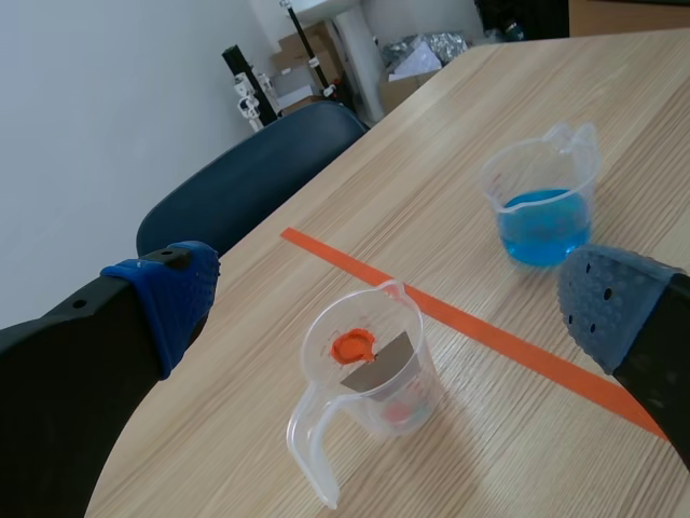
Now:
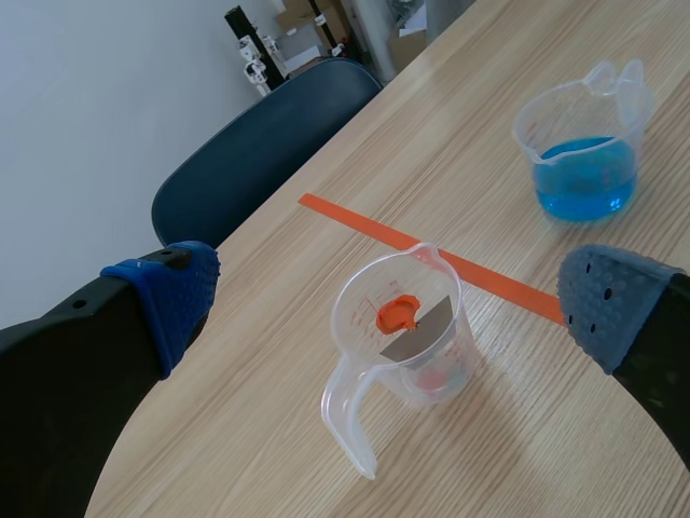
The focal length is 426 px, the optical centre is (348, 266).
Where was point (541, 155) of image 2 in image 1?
[505, 205]
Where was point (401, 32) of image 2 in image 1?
[391, 77]
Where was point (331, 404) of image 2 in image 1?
[296, 432]
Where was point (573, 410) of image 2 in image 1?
[526, 444]
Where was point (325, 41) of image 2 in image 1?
[317, 82]
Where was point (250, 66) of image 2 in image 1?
[244, 101]
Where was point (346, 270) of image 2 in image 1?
[322, 303]
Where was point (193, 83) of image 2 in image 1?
[187, 115]
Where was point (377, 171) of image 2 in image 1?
[357, 209]
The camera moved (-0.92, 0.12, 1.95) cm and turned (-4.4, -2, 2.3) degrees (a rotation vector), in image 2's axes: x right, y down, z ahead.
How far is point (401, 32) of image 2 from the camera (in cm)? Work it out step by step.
In image 1: (391, 77)
Lens distortion: small
Corrected for the turn = (391, 77) rotated by (4.4, 2, -2.3) degrees = (399, 34)
Parallax in x = 399 - 401 = -2 px, too small to triangulate
Estimated depth ≈ 213.9 cm
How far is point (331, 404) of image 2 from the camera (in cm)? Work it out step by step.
In image 1: (296, 432)
Lens distortion: small
Corrected for the turn = (296, 432) rotated by (4.4, 2, -2.3) degrees = (318, 396)
Parallax in x = 318 - 331 = -13 px
Pixels from centre = 318 - 348 = -30 px
Depth = (focal length × move right - pixels from centre × move ahead) / parallax = (426 × (-0.92) - (-30) × 1.95) / (-13) = (-391.92 - (-58.5)) / (-13) = -333.42 / (-13) = 25.6 cm
